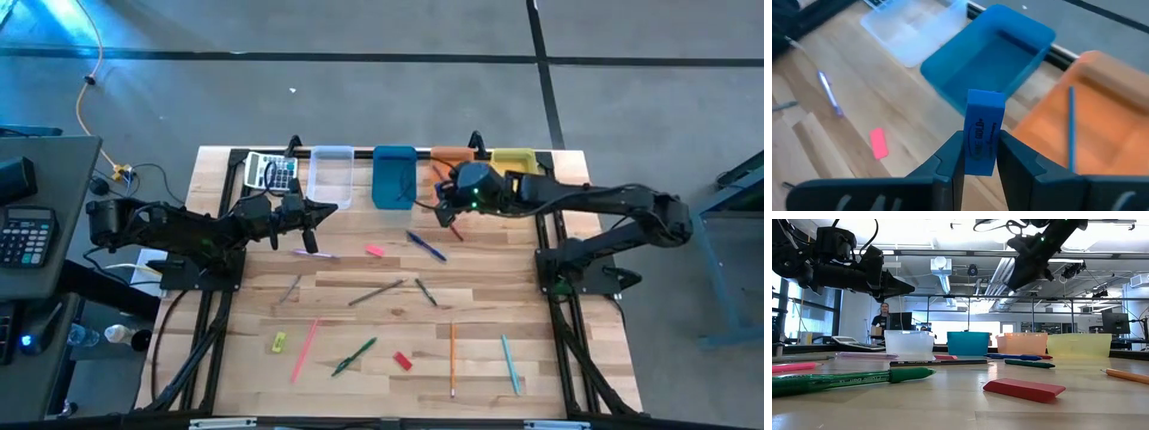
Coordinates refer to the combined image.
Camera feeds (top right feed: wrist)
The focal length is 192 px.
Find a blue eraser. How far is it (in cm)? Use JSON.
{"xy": [983, 126], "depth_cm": 9.3}
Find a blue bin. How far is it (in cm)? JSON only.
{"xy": [993, 52], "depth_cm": 35.8}
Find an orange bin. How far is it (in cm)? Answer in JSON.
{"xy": [1102, 117], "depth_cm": 28.2}
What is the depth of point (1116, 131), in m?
0.272
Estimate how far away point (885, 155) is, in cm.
30.2
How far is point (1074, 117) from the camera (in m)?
0.288
